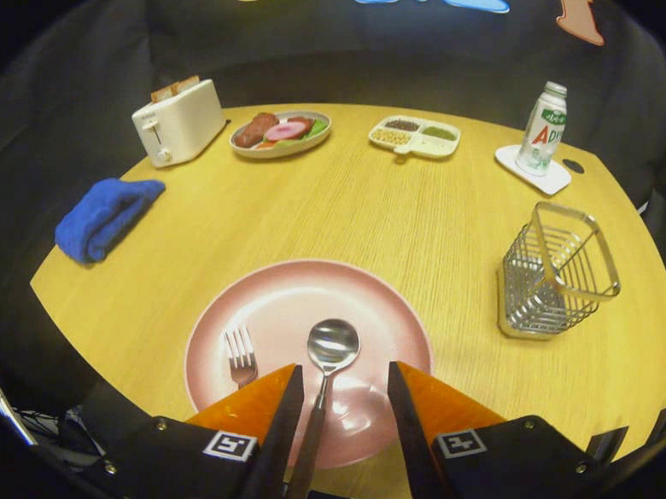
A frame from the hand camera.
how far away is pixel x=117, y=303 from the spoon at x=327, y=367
Approx. 0.255m
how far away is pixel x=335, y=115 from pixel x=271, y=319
Approx. 0.555m
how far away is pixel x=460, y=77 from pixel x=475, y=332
Approx. 0.627m
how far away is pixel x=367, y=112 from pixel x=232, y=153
Approx. 0.334m
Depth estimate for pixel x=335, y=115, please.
Approx. 0.578m
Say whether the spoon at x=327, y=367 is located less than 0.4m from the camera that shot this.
Yes
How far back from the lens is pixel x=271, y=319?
Approx. 0.220m
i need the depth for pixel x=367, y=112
Approx. 0.586m
